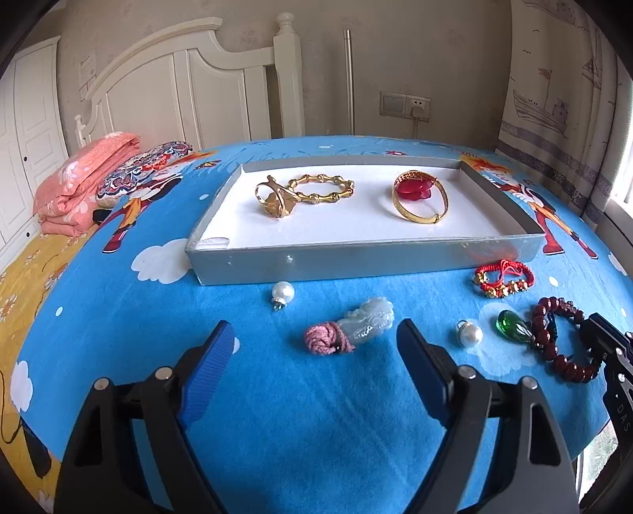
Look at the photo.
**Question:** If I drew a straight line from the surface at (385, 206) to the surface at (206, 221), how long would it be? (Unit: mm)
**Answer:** roughly 165 millimetres

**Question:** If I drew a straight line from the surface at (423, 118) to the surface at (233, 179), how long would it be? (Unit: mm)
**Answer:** roughly 738 millimetres

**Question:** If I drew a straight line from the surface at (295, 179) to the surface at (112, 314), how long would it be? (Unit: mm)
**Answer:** roughly 232 millimetres

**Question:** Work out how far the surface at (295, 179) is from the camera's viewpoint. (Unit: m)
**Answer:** Somewhere near 0.269 metres.

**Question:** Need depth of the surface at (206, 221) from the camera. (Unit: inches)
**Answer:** Depth: 6.9 inches.

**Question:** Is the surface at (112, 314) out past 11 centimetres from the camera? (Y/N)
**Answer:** Y

